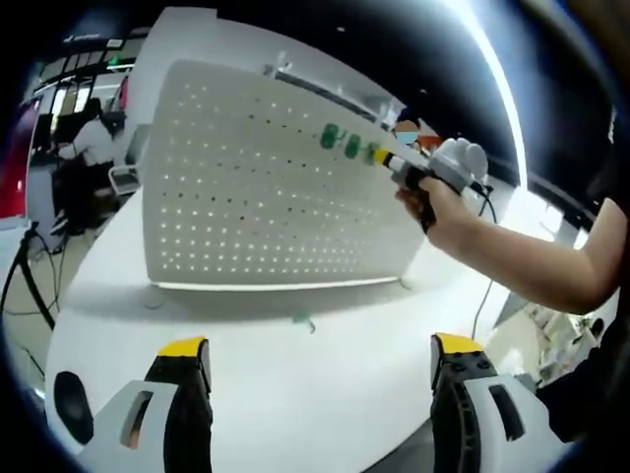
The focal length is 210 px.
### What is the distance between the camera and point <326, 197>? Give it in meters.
0.371 meters

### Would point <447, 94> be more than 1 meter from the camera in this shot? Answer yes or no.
yes

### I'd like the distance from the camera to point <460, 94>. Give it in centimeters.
208.2 centimeters

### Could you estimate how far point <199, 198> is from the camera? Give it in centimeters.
26.9 centimeters

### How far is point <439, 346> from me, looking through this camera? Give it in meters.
0.087 meters

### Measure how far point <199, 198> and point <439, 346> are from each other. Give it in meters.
0.323 meters

